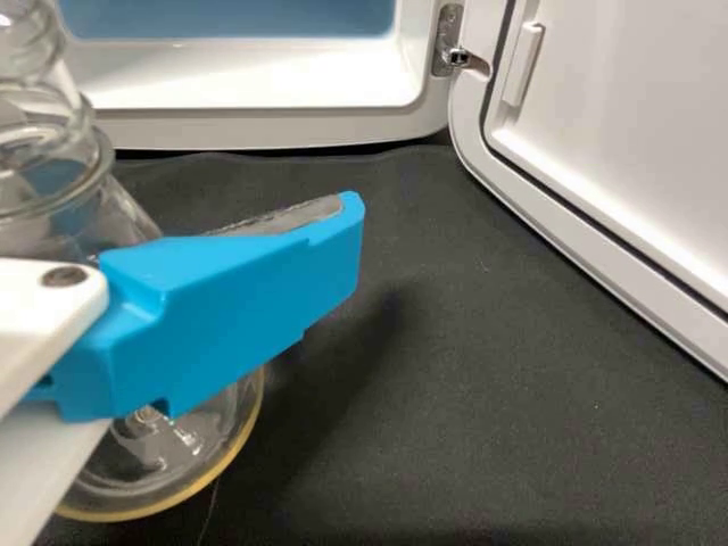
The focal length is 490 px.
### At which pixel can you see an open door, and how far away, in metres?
(614, 149), 0.21 metres

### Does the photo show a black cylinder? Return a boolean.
false

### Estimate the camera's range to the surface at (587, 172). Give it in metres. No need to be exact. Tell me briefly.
The depth of the surface at (587, 172) is 0.23 metres.

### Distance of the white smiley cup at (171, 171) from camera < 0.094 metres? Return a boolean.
I'd need a view that shows the white smiley cup, and this one doesn't.

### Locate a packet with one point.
I can't find the packet in this picture.

